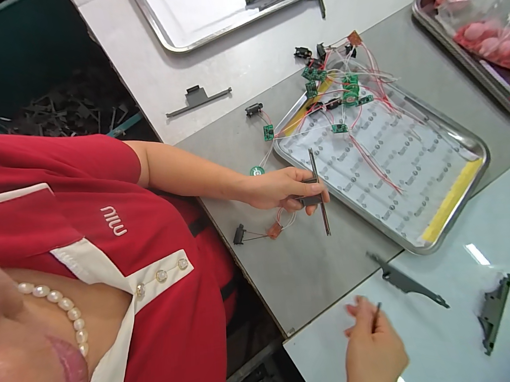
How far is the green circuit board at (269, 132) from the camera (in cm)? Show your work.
Opposite edges: (268, 124), (269, 140)
Real span ≈ 3.0 cm
Span in pixels = √((269 - 268)² + (140 - 124)²) = 16 px
Focal length ≈ 210 px
Distance = focal length · real span / span in pixels = 210 · 3.0 / 16 = 39.4 cm
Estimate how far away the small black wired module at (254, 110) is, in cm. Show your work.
Opposite edges: (246, 113), (262, 105)
Real span ≈ 3.8 cm
Span in pixels = √((262 - 246)² + (113 - 105)²) = 18 px
Distance = focal length · real span / span in pixels = 210 · 3.8 / 18 = 44.3 cm
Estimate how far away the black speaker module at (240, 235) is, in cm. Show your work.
Opposite edges: (241, 224), (237, 244)
Real span ≈ 3.7 cm
Span in pixels = √((241 - 237)² + (244 - 224)²) = 20 px
Distance = focal length · real span / span in pixels = 210 · 3.7 / 20 = 38.9 cm
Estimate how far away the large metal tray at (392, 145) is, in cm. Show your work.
Opposite edges: (300, 97), (463, 206)
Real span ≈ 37.6 cm
Span in pixels = √((463 - 300)² + (206 - 97)²) = 196 px
Distance = focal length · real span / span in pixels = 210 · 37.6 / 196 = 40.3 cm
